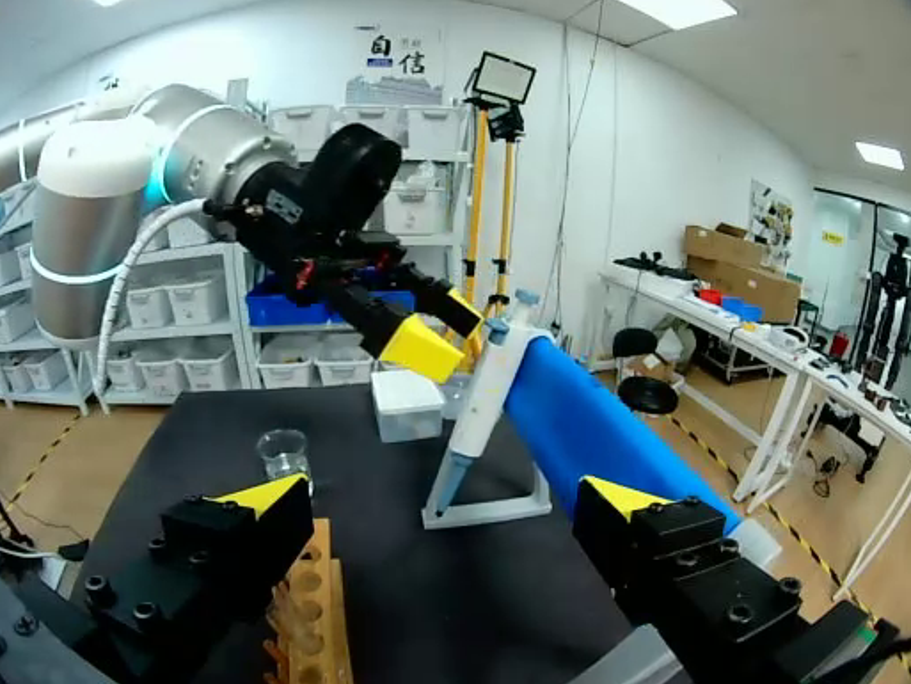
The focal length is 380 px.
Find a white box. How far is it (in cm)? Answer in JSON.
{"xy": [409, 400], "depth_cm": 58.4}
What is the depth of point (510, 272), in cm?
250.5
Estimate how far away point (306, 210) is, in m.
0.208
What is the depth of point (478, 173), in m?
1.593
